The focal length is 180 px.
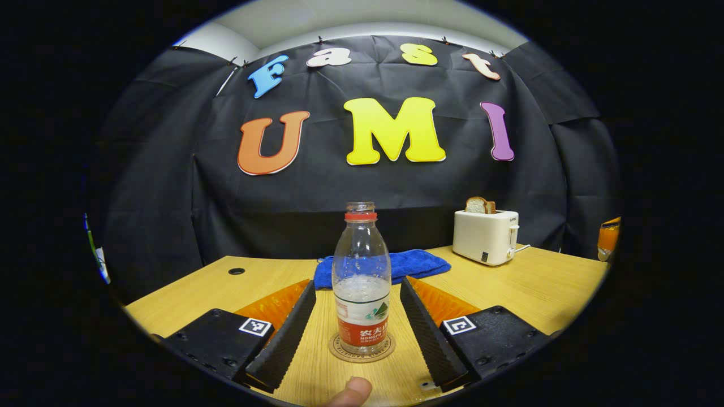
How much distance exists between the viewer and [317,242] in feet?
1.760

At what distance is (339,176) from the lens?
53.0cm

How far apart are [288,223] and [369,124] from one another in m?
0.446

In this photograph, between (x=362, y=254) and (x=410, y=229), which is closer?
(x=362, y=254)

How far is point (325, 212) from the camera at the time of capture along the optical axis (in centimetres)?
52.5

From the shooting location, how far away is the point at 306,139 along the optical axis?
53.7cm

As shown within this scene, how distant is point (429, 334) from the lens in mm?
68

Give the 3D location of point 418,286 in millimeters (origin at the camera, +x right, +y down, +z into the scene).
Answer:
(46, 73, 126)

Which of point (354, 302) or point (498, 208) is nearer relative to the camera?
point (354, 302)

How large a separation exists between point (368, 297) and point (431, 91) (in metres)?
0.765

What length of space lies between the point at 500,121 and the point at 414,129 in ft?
1.274

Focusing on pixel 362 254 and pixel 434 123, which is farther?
pixel 434 123

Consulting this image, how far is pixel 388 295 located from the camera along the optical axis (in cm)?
14.9

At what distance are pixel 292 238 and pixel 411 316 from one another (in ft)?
1.642

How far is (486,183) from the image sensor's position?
20.83 inches

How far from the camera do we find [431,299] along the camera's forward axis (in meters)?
0.104

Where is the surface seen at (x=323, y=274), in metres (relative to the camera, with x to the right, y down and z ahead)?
(-0.086, 0.180, 0.379)
